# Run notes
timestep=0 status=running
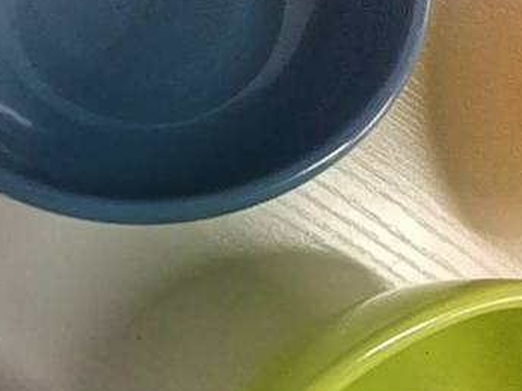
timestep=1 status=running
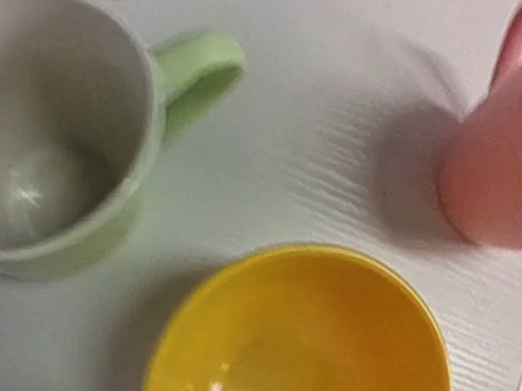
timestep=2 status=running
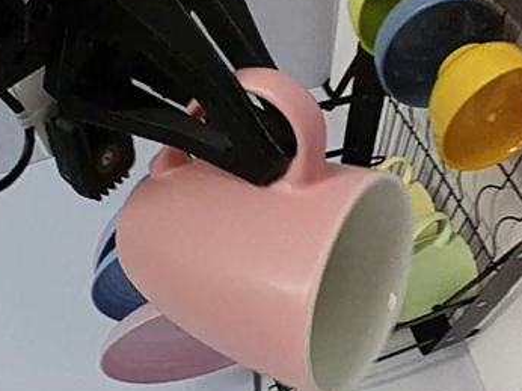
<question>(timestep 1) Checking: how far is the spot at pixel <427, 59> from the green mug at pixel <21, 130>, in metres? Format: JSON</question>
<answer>{"answer_m": 0.217}</answer>
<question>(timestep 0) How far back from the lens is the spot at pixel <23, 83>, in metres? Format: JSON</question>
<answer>{"answer_m": 0.113}</answer>
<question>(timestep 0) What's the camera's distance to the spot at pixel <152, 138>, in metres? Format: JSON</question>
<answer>{"answer_m": 0.119}</answer>
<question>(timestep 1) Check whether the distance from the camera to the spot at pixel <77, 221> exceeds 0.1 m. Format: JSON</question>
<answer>{"answer": true}</answer>
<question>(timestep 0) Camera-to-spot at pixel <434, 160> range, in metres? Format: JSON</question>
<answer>{"answer_m": 0.146}</answer>
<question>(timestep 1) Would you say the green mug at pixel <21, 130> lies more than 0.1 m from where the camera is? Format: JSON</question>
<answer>{"answer": true}</answer>
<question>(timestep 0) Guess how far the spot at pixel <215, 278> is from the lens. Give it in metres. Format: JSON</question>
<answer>{"answer_m": 0.133}</answer>
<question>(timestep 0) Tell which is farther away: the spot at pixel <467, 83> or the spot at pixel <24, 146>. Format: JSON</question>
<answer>{"answer": "spot at pixel <467, 83>"}</answer>
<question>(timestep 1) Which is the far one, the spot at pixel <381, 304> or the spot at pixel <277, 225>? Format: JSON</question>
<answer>{"answer": "spot at pixel <277, 225>"}</answer>
